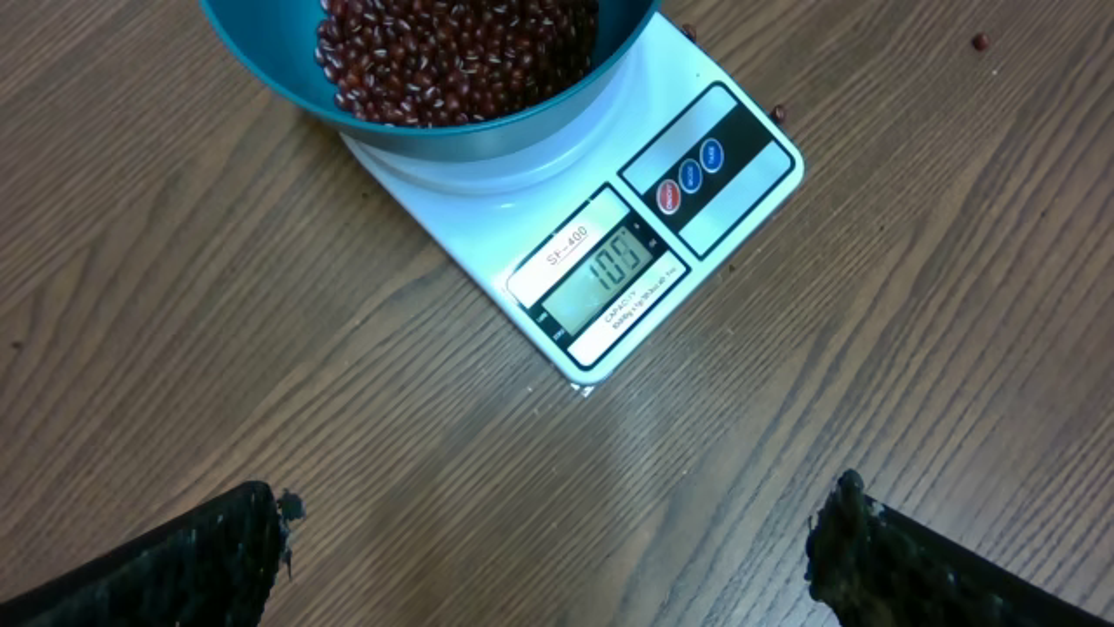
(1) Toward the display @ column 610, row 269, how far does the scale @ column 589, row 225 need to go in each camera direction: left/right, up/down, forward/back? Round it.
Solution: Right 1 centimetre, down 2 centimetres and back 0 centimetres
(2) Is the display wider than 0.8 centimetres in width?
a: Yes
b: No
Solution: a
